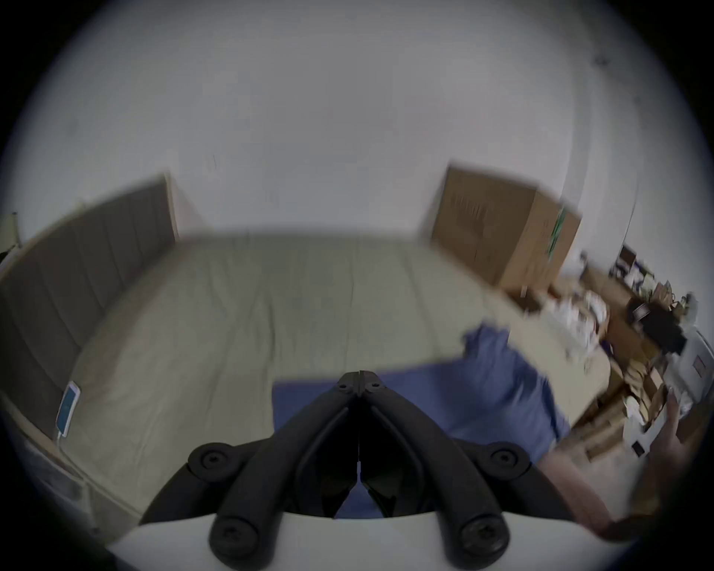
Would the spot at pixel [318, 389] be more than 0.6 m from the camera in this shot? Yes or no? No
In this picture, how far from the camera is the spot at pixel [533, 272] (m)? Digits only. 0.758
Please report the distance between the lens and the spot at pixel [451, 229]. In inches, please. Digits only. 41.3
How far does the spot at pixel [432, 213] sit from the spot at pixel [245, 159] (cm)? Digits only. 106.0
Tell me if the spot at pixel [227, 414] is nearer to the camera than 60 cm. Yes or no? Yes
